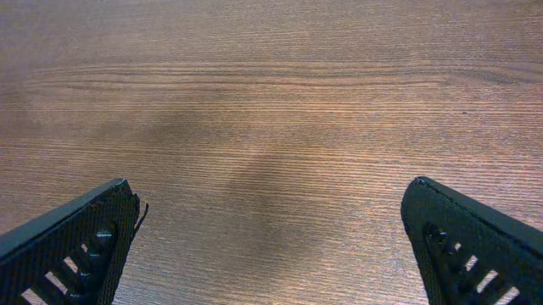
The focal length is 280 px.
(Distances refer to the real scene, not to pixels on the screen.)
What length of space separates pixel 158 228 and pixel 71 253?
0.156 m

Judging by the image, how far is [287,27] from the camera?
30.1 cm

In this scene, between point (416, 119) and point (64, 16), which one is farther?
point (64, 16)

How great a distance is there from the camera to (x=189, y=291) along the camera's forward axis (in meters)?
0.195

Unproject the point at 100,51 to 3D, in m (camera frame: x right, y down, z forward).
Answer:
(-0.210, -0.125, 0.340)

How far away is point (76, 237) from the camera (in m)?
0.071

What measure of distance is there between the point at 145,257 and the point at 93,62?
0.254m

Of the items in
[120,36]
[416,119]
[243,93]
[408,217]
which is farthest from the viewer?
[120,36]

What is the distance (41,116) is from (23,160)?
0.054m

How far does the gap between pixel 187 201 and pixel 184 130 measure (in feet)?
0.233

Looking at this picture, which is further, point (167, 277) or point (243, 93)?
point (243, 93)

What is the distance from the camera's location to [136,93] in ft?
0.964

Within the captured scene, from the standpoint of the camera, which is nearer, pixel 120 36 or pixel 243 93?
pixel 243 93

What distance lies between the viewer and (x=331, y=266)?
187 millimetres

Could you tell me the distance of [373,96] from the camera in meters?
0.242

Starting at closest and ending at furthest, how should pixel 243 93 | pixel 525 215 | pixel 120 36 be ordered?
1. pixel 525 215
2. pixel 243 93
3. pixel 120 36

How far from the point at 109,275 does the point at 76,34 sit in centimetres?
40.2

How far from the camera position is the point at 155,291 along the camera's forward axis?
0.198 metres

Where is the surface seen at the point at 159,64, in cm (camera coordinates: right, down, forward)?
(-12.3, -9.8, 30.9)

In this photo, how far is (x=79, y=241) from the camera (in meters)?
0.072

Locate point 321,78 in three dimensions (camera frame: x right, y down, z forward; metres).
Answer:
(0.049, -0.069, 0.261)

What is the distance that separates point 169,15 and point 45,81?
0.559ft

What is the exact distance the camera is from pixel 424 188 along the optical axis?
0.086m
